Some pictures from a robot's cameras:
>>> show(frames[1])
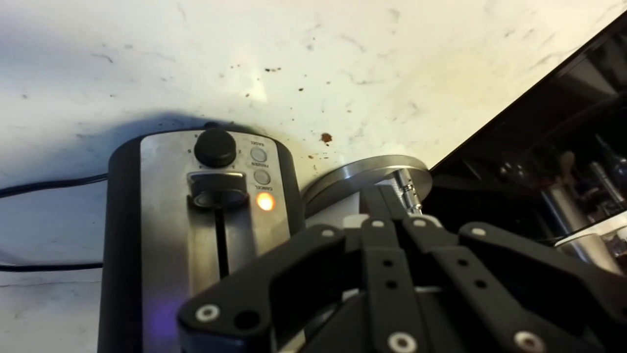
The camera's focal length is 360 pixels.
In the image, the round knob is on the left.
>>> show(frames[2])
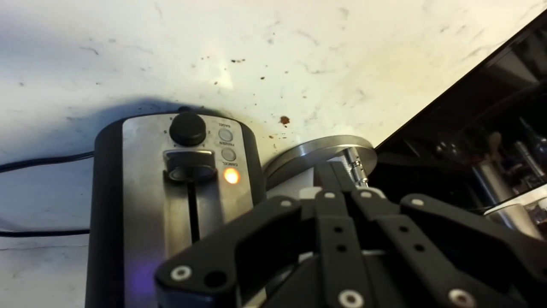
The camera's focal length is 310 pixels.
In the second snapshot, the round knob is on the left.
